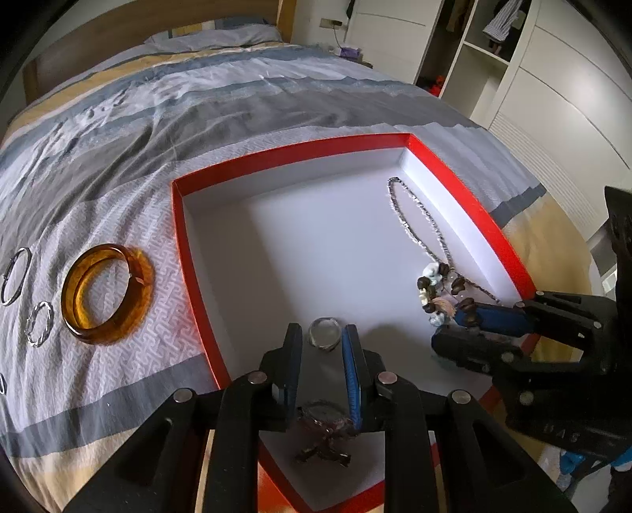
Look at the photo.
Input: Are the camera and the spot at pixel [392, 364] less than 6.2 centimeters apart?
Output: no
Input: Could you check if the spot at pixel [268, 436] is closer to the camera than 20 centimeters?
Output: yes
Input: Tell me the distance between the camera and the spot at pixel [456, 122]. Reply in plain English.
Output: The camera's distance to the spot at pixel [456, 122] comes out to 37.4 centimeters.
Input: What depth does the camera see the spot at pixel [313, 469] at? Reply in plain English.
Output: The distance between the lens and the spot at pixel [313, 469] is 9.1 centimeters.
